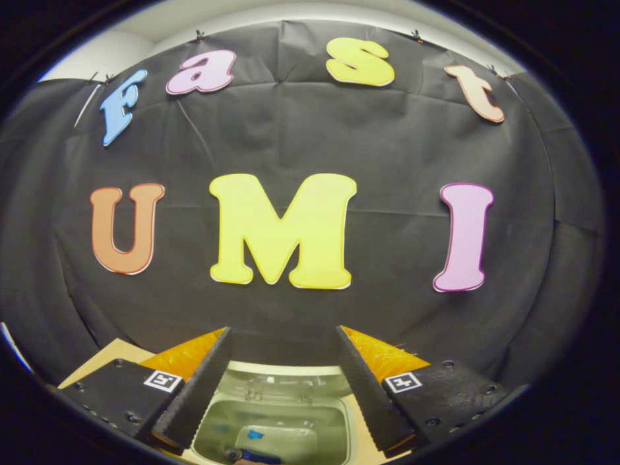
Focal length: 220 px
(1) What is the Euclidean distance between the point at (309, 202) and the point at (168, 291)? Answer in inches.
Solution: Roughly 18.2 inches
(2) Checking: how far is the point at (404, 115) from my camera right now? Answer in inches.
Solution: Roughly 16.5 inches
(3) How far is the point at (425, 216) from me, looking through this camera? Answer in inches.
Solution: Roughly 17.2 inches
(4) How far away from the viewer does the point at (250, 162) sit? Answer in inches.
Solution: Roughly 18.2 inches
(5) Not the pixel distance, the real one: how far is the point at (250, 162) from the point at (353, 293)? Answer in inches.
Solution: Roughly 16.9 inches
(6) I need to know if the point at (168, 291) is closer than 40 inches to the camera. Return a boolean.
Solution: True
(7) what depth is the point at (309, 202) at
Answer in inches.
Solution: Roughly 18.4 inches
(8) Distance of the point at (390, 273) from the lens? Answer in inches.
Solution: Roughly 18.2 inches
